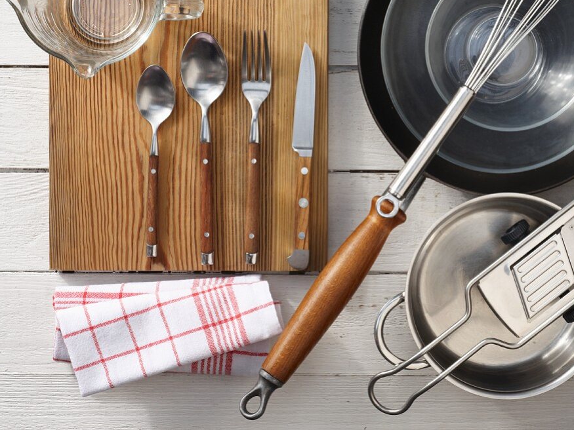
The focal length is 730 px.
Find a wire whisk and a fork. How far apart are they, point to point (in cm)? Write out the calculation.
Wire whisk: at (494, 51), depth ≈ 65.7 cm
Fork: at (256, 99), depth ≈ 65.4 cm
Gap in the image plane ≈ 21.8 cm
Depth gap = 65.7 - 65.4 = 0.3 cm
Total distance = sqrt(gap in the image plane^2 + depth gap^2) = sqrt(21.8^2 + 0.3^2) = 21.8 cm
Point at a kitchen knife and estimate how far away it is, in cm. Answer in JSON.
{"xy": [304, 155], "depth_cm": 65.8}
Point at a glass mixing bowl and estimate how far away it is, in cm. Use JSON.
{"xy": [526, 78], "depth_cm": 66.3}
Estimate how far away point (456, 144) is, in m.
0.65
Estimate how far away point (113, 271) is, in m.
0.67
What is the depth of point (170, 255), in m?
0.67
